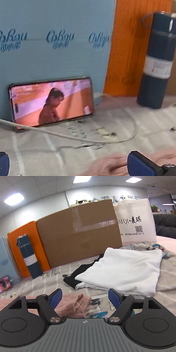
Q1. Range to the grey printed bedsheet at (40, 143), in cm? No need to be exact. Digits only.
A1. 27

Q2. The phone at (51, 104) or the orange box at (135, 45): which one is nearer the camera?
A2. phone

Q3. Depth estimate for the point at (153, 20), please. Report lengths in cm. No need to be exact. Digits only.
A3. 44

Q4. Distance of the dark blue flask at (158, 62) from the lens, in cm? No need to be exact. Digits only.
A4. 45

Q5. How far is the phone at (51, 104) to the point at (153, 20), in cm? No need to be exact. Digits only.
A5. 29

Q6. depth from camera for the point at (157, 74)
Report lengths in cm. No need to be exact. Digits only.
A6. 46

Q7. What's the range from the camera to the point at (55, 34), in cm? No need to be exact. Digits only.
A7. 34

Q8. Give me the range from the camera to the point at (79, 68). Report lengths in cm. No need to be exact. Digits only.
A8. 39

